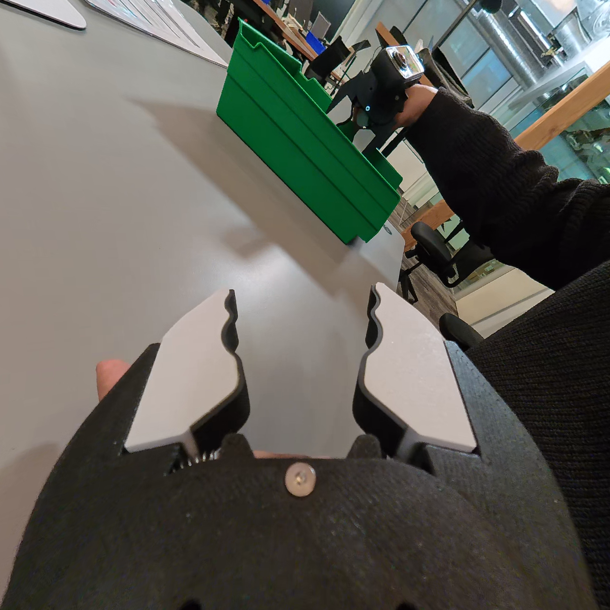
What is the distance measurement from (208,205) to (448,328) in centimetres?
36.0

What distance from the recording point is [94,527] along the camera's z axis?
0.154 ft

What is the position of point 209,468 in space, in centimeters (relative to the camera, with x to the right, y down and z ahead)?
(-1.9, 3.3, 5.2)

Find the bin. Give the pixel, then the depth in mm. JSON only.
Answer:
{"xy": [296, 148], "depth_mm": 347}

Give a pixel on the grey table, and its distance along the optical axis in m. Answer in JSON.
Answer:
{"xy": [100, 196], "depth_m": 0.172}

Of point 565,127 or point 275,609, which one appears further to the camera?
point 565,127

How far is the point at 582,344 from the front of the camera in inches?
9.18

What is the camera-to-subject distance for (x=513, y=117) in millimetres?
4421

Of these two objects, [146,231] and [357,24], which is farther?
[357,24]

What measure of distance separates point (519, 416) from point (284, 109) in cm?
42.6

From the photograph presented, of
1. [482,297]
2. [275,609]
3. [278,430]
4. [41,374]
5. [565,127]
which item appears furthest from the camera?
[482,297]

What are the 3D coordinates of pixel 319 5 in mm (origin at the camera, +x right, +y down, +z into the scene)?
(259, -5255, 4487)

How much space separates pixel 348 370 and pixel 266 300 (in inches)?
3.92

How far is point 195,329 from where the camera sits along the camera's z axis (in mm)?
95

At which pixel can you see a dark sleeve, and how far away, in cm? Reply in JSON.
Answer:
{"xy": [494, 179], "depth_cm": 38.4}

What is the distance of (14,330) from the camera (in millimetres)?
110

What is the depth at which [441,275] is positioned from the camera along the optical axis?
197.4 centimetres

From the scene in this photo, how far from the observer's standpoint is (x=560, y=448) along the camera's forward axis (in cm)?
20.4

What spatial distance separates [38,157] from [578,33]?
560.9cm

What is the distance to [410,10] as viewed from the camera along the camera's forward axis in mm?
4708
